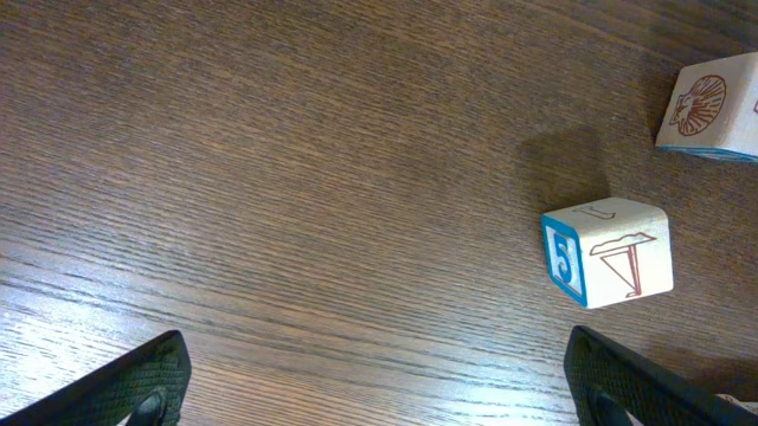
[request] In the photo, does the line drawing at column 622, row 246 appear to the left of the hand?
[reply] no
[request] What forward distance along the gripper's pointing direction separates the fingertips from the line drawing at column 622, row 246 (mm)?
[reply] approximately 40 mm
